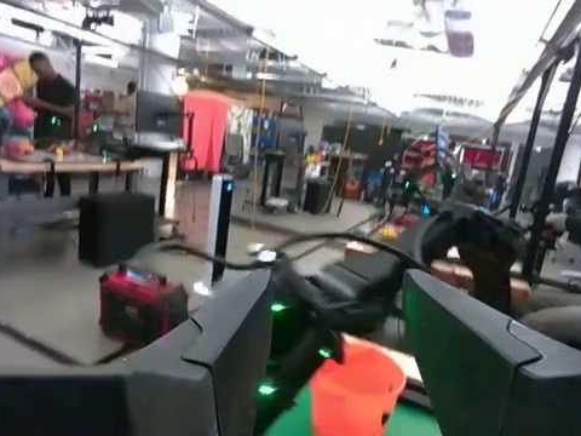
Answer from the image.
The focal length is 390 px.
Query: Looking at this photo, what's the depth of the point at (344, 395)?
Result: Its depth is about 53 cm.
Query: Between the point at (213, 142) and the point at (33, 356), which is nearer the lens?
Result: The point at (33, 356).
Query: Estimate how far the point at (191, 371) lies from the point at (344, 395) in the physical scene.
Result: roughly 53 cm
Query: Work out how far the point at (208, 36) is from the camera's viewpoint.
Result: The point at (208, 36) sits about 540 cm away.
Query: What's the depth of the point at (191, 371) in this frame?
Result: 6 cm.
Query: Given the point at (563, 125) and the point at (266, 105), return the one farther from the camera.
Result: The point at (266, 105), I'd say.
